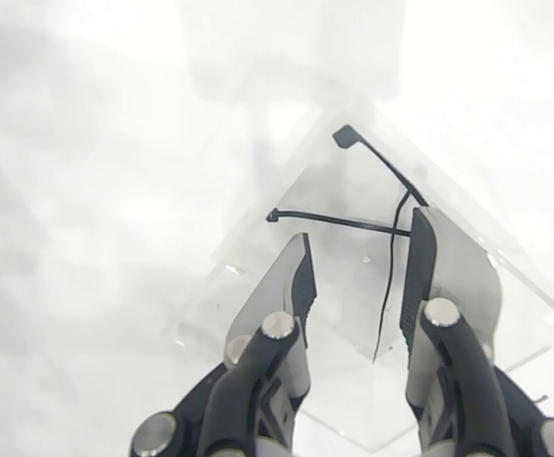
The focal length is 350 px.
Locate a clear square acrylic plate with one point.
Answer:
(520,306)

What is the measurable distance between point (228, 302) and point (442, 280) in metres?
0.11

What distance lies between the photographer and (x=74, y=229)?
0.17m

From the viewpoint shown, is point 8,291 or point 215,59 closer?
point 215,59

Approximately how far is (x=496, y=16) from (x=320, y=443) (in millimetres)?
223

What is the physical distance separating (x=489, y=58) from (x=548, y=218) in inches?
2.43

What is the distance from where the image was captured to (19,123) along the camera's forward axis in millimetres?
150

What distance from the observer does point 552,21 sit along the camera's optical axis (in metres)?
0.09

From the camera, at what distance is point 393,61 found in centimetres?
10.3

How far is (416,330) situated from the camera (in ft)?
0.25

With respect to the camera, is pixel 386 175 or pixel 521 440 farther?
pixel 386 175

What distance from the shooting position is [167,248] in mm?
161

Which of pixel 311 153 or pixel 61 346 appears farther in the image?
pixel 61 346

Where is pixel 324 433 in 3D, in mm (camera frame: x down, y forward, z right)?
(119, 197, 29)

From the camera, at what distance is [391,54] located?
0.335 feet

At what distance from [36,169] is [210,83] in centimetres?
8.0

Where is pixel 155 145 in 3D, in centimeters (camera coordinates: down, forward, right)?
(-3.0, 13.9, -4.1)

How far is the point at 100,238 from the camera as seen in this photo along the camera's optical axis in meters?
0.17
